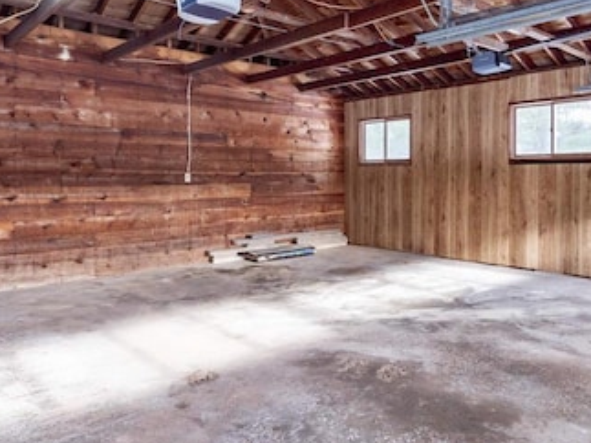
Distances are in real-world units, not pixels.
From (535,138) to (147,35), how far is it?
5.14 m

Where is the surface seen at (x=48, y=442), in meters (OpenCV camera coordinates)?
(-1.16, 1.06, 2.75)

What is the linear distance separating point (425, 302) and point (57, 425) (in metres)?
3.32

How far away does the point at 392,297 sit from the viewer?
534 centimetres

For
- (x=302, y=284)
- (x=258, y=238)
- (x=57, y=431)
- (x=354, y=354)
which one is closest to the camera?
(x=57, y=431)

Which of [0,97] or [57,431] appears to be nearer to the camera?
[57,431]

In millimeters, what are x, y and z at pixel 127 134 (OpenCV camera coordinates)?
(-2207, -1193, 7133)

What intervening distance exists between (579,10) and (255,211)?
239 inches

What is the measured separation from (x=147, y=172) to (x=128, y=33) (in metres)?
1.91

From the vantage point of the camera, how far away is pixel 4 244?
642 centimetres

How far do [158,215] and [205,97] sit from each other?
6.11 ft

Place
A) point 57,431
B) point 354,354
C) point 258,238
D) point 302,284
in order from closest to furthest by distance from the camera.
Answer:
point 57,431 < point 354,354 < point 302,284 < point 258,238

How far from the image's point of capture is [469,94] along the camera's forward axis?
23.8 ft

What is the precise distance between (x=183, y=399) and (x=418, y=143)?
6.13 m

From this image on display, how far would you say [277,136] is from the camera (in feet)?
27.9

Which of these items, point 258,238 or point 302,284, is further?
point 258,238

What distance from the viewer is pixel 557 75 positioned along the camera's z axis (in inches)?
240

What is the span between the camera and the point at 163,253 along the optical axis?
7.55 m

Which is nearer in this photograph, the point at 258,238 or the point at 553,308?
the point at 553,308

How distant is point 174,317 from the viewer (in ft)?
16.0

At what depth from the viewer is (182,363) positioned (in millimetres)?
3689

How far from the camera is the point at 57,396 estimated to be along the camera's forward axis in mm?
3288

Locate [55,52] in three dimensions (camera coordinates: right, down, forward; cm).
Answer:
(-289, -211, 658)
